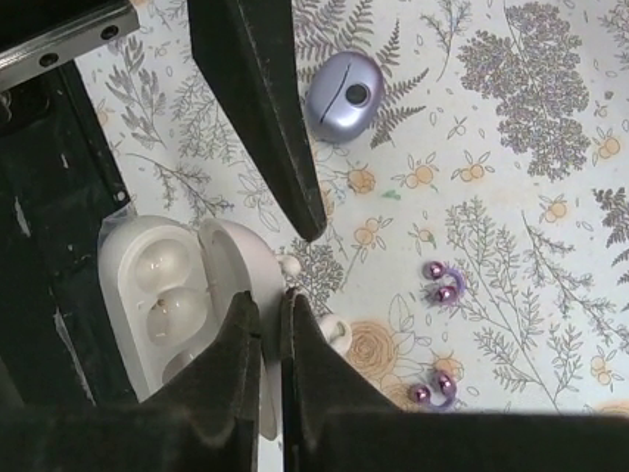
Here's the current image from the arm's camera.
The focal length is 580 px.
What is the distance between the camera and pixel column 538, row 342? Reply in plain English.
About 396 millimeters.
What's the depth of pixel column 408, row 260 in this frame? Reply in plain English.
403 millimeters or so.
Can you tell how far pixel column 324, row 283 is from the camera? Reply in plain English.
The camera is 400 millimeters from pixel column 324, row 283.
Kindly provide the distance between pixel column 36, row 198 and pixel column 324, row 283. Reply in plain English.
Around 219 millimeters.
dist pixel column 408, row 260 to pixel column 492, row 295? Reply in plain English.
Straight line: 61 millimeters.
